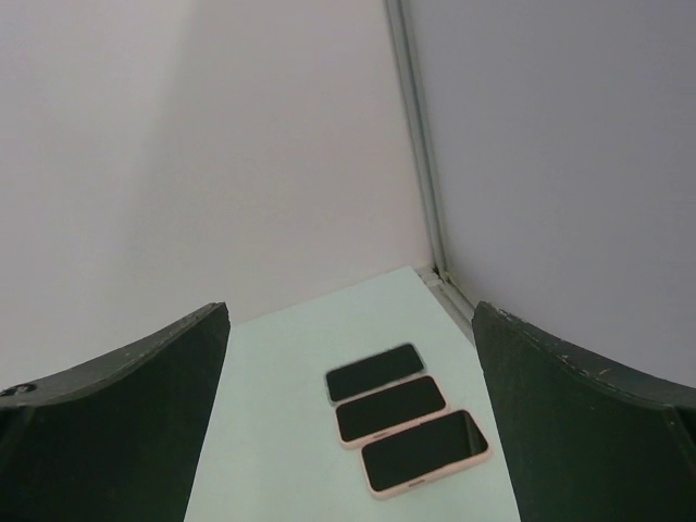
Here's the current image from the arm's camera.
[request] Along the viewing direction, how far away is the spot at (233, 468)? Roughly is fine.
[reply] About 56 cm
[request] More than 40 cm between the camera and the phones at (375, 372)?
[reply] Yes
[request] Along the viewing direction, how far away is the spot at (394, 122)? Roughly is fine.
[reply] About 76 cm
